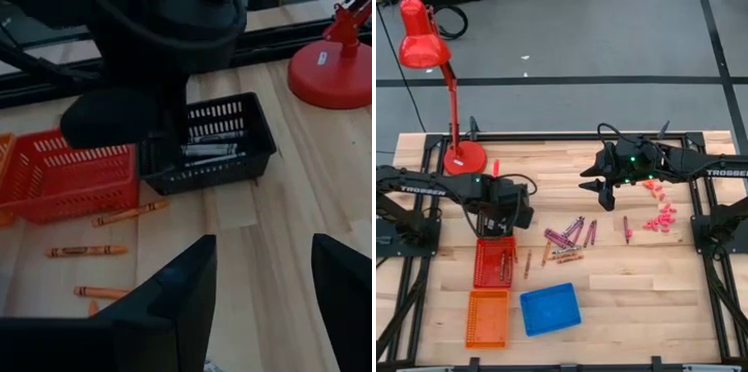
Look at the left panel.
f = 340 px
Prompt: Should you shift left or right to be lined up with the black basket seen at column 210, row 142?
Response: Left

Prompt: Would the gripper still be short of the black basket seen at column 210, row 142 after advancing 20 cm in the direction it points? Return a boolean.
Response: True

